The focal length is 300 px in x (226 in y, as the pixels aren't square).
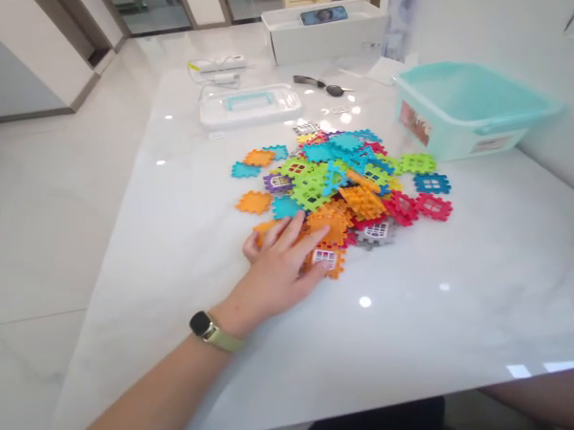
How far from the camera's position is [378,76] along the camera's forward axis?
0.70 meters

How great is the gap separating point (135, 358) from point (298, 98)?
67.2 cm

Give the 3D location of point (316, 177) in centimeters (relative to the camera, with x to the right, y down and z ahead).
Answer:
(4.4, -7.4, 43.4)

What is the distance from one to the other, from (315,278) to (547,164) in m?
0.44

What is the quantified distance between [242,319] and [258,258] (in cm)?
9.0

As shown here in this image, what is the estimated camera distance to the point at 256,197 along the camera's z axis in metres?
0.49

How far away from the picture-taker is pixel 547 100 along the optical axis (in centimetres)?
38.9

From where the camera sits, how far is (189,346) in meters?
0.32

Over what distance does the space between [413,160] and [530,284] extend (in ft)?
0.91

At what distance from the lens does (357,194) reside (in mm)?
388

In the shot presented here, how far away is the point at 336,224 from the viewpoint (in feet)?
1.31

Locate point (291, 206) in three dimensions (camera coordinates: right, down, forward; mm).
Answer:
(7, -18, 437)

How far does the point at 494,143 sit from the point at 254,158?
41.4cm

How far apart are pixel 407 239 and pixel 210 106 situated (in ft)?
1.97

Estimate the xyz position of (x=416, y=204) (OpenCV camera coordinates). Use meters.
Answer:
(0.191, -0.021, 0.429)

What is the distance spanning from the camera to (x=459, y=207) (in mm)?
430

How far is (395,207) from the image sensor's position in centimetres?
40.8

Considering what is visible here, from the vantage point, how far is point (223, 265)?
0.43 meters
